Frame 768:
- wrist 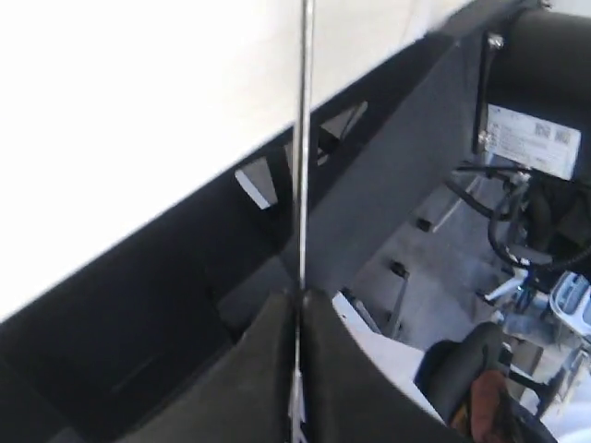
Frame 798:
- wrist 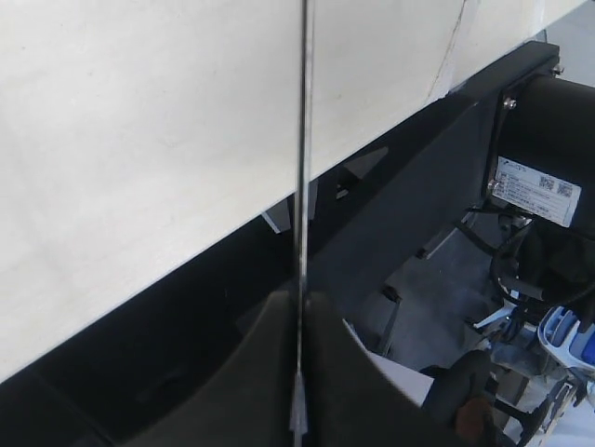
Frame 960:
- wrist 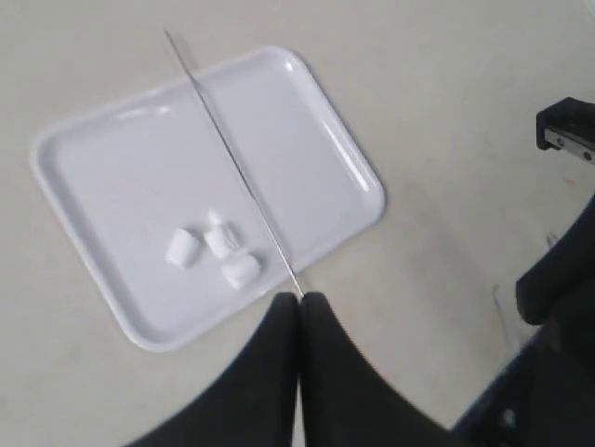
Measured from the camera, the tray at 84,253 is 35.2 cm away.
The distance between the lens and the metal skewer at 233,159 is 41.7 cm.
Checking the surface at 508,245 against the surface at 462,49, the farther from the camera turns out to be the surface at 462,49.
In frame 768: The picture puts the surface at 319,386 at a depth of 7.4 cm.
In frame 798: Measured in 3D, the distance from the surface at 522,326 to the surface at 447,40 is 332.8 cm.
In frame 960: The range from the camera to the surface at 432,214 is 46.4 cm.
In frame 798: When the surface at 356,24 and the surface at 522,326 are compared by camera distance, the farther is the surface at 522,326.
